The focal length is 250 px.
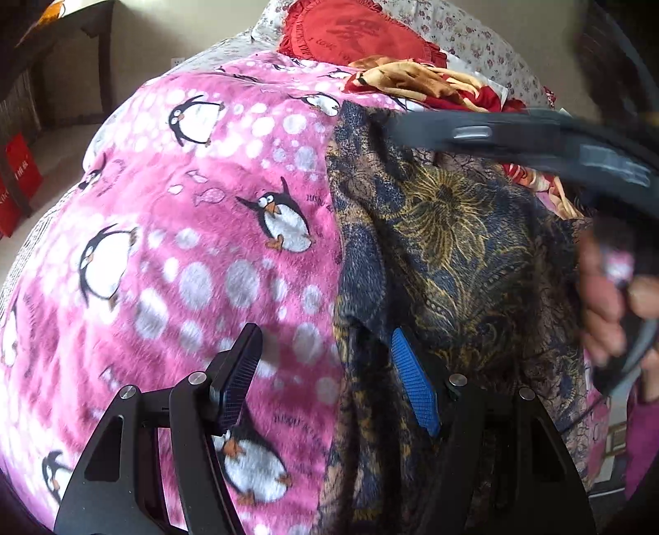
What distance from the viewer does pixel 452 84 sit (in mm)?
258

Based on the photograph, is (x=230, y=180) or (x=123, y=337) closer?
(x=123, y=337)

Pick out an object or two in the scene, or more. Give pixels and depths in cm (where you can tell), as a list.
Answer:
- pink penguin blanket (185, 247): 11.5 cm
- dark floral garment (452, 231)

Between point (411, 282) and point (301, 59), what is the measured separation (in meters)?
0.544

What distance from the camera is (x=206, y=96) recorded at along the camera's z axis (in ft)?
0.535

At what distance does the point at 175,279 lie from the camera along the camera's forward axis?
107 mm

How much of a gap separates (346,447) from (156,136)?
10.20 inches

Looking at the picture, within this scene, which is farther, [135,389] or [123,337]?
[123,337]

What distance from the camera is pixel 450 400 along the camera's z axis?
0.066 meters

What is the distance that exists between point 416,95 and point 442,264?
0.219m

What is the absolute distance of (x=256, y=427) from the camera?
0.099 metres

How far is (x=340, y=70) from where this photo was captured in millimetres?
279

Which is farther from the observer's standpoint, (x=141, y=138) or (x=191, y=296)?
(x=141, y=138)

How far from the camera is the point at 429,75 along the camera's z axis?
0.242m

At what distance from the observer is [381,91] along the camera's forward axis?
223 millimetres

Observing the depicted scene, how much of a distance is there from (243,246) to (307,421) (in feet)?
0.319

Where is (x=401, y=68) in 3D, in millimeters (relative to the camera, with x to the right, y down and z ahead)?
(99, -259, 240)

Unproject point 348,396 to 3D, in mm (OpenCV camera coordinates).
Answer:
(12, 64, 115)
